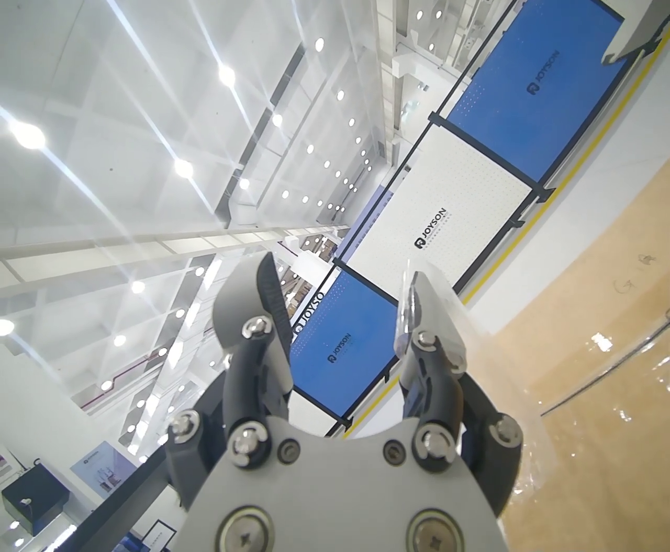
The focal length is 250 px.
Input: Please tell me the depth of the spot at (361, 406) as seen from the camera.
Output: ~269.0cm
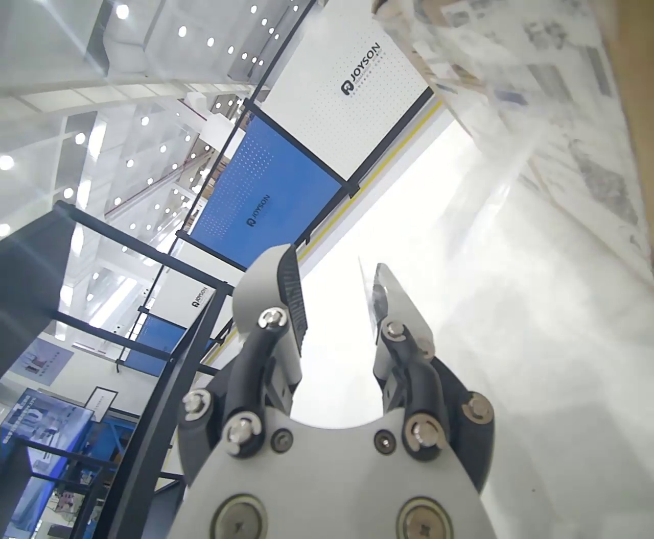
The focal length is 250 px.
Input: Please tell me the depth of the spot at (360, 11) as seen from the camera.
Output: ~154.8cm
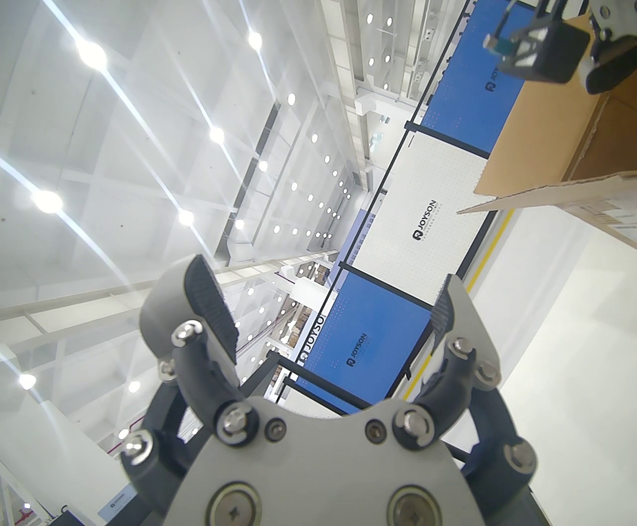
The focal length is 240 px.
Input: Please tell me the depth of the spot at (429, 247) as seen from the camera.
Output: ~223.9cm
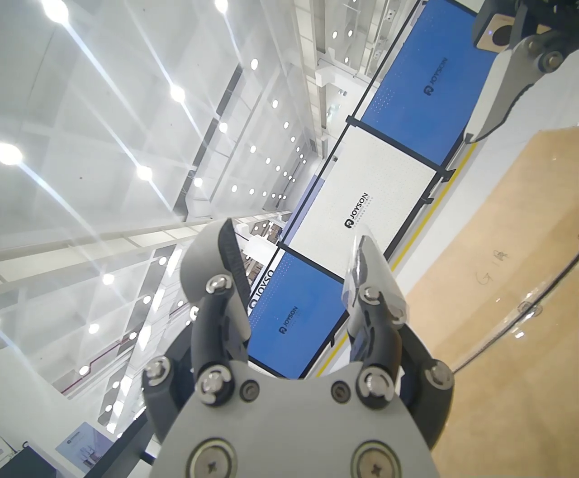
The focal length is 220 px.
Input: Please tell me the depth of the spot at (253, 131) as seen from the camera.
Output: ~1166.9cm
